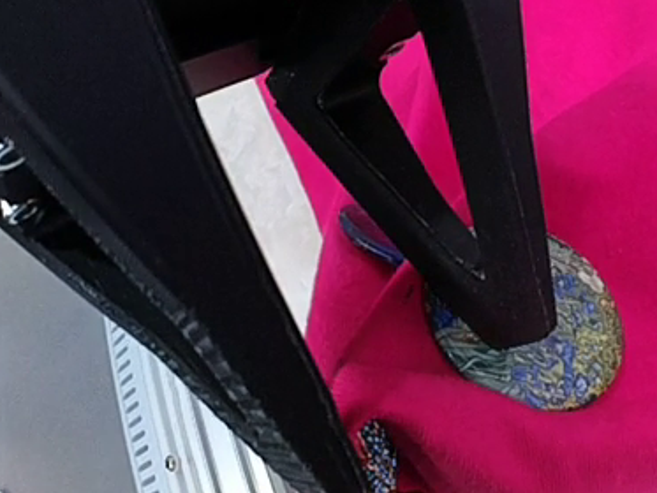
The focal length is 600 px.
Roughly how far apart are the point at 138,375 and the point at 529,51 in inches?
12.70

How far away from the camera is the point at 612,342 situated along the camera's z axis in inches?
4.26

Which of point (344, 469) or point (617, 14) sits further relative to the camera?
point (617, 14)

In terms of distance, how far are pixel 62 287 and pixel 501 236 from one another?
1.618ft

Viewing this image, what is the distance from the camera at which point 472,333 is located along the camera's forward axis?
10.5 centimetres

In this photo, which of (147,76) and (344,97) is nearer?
(147,76)

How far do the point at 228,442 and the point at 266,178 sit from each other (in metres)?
0.157

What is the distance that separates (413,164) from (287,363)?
0.205ft

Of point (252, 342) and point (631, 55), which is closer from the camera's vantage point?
point (252, 342)

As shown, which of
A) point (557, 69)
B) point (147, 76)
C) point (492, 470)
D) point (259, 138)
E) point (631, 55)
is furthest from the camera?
point (259, 138)

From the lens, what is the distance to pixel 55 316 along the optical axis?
0.507 m

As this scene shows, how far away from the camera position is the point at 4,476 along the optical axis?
0.533 meters

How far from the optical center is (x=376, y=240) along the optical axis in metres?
0.119

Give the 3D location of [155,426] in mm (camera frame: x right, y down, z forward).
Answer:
(-114, 119, 375)

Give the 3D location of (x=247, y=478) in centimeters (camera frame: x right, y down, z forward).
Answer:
(-4.6, 12.9, 31.7)

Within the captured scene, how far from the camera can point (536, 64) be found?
0.251 m

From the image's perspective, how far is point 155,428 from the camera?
0.375 metres

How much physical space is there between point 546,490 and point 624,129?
12.8 centimetres

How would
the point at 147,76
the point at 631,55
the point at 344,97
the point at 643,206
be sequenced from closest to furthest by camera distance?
the point at 147,76 → the point at 344,97 → the point at 643,206 → the point at 631,55

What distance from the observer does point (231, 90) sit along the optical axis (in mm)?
406

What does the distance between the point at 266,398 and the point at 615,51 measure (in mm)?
227

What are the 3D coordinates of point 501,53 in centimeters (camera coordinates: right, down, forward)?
(2.6, -2.9, 8.6)

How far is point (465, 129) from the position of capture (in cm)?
9.1
